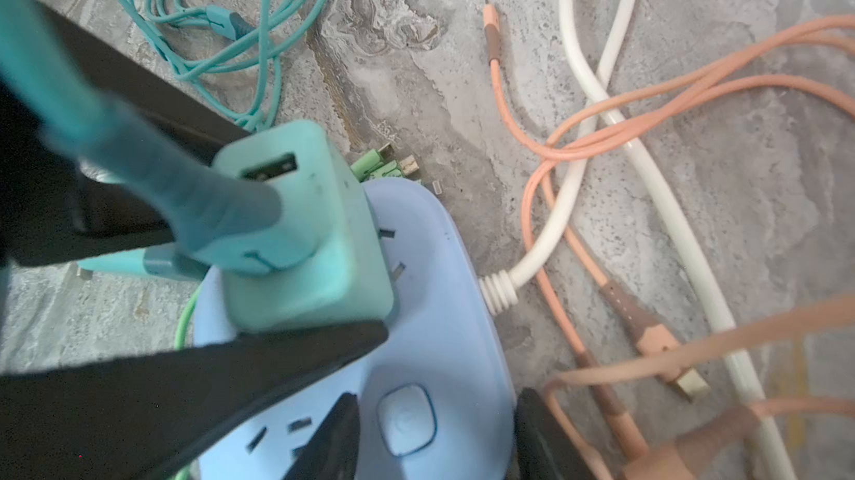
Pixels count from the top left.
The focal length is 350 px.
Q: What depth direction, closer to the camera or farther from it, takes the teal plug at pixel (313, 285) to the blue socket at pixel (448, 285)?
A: farther
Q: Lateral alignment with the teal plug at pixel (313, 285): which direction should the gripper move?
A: left
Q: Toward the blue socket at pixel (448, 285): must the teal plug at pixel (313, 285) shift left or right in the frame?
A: right
